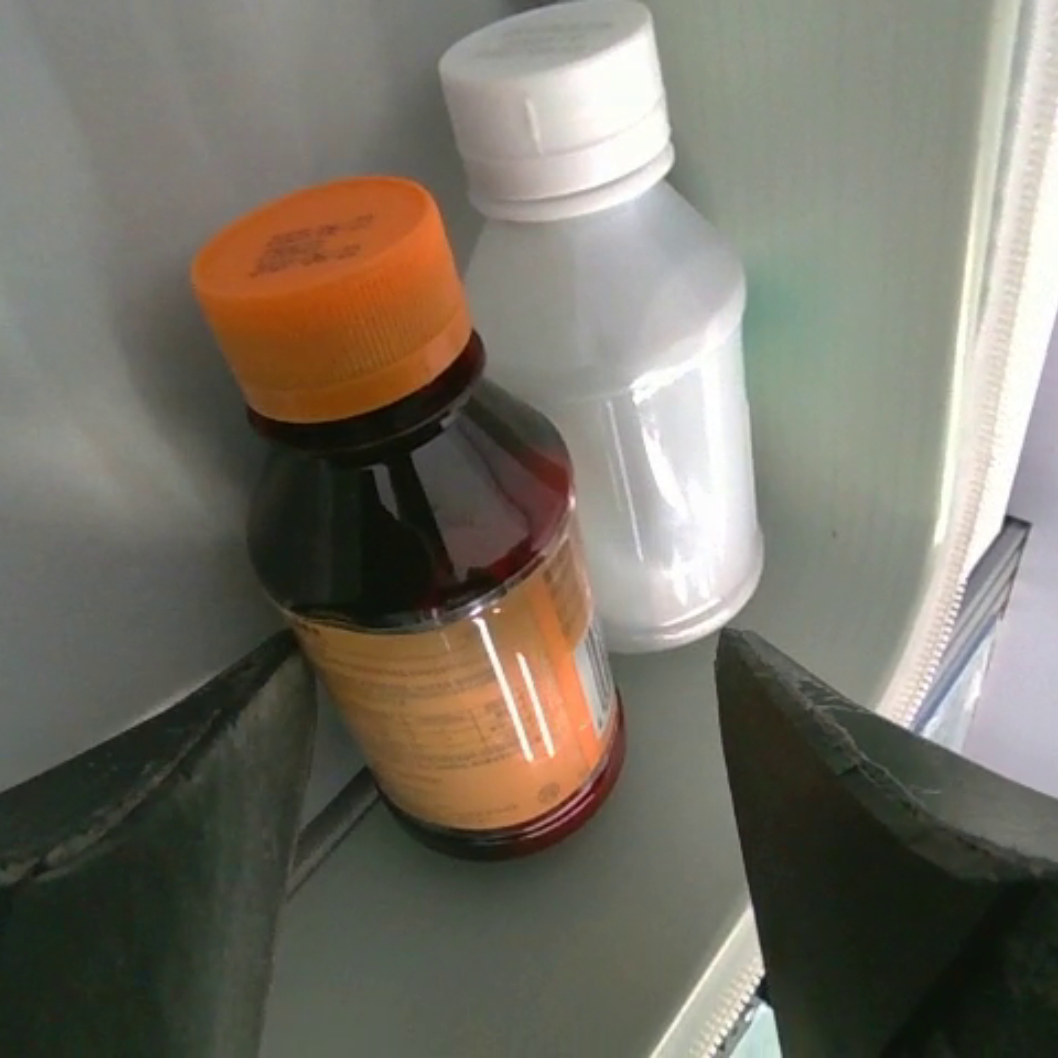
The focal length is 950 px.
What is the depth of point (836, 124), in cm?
12.4
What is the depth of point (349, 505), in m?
0.11
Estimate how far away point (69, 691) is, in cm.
13.0
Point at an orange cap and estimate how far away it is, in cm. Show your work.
Position in the image: (325, 276)
Opposite edges: (220, 344), (451, 256)
Span in the image = √((451 - 220)² + (344 - 256)²) = 247 px
Physical span ≈ 2.7 cm
Depth = focal length · physical span / span in the image = 950 · 2.7 / 247 = 10.4 cm
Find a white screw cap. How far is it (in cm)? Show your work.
Position in the image: (552, 78)
Opposite edges: (451, 121), (659, 79)
Span in the image = √((659 - 451)² + (121 - 79)²) = 212 px
Physical span ≈ 2.7 cm
Depth = focal length · physical span / span in the image = 950 · 2.7 / 212 = 12.1 cm
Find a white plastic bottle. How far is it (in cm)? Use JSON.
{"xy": [602, 274], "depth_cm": 12.8}
